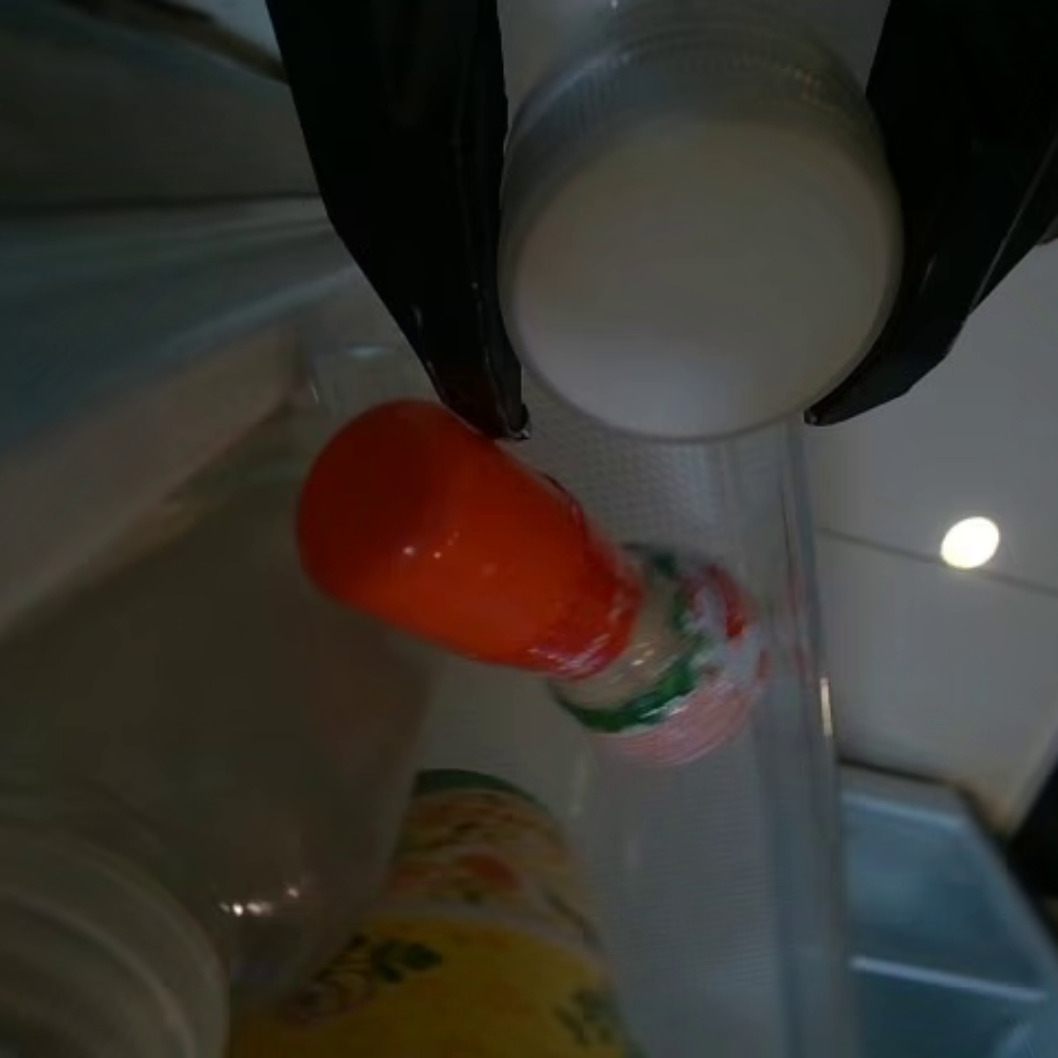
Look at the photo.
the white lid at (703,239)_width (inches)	1.3
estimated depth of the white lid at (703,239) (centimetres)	7.4
